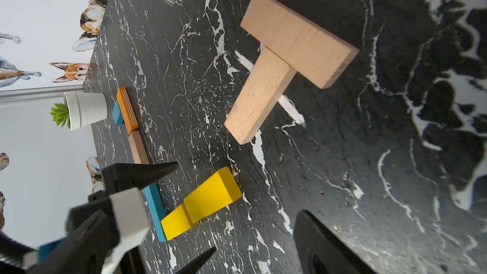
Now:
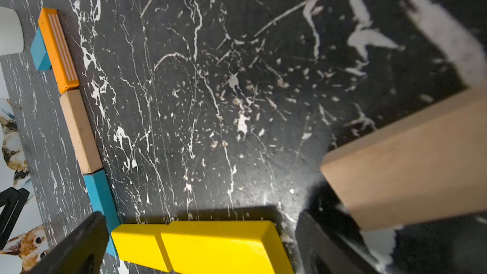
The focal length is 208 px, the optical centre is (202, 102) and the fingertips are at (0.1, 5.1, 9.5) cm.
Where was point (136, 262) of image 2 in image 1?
[176, 234]
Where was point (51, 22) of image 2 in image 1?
[123, 95]
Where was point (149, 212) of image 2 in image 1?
[180, 197]
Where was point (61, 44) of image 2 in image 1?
[128, 105]
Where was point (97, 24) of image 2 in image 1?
[145, 89]
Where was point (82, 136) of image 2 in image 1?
[141, 158]
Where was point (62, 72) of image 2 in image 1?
[129, 121]
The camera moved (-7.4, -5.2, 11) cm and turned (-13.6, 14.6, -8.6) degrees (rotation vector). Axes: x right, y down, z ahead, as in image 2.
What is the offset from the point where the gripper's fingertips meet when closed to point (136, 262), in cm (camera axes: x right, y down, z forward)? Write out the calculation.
Same point in image 1: (176, 234)
Lens distortion: small
With the camera's turn undone = (176, 234) rotated by (13.6, -14.6, 8.6) degrees = (110, 171)
Parallax in y = 171 - 262 = -91 px
Pixels from centre = 171 - 102 = 69 px
Depth = (focal length · move down - pixels from centre · move ahead) / parallax = (208 · (-5.2) - 69 · 11) / (-91) = (-1081.6 - 759) / (-91) = -1840.6 / (-91) = 20.2 cm
Right of the camera ≈ -6.4 cm
Down from the camera ≈ 14.5 cm
From the fingertips = (right, down, depth) - fingertips = (-6.4, 14.5, 20.2) - (0.1, 5.1, 9.5) = (-6.5, 9.4, 10.7) cm
Between the fingers? no
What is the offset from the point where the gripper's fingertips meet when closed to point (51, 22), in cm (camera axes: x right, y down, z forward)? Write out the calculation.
Same point in image 1: (123, 95)
Lens distortion: small
With the camera's turn undone = (123, 95) rotated by (13.6, -14.6, 8.6) degrees = (55, 20)
Parallax in x = 55 - 51 = 4 px, too small to triangulate
Depth ≈ 23.6 cm
Right of the camera ≈ -17.2 cm
Down from the camera ≈ -8.5 cm
From the fingertips = (right, down, depth) - fingertips = (-17.2, -8.5, 23.6) - (0.1, 5.1, 9.5) = (-17.3, -13.6, 14.1) cm
Between the fingers? no
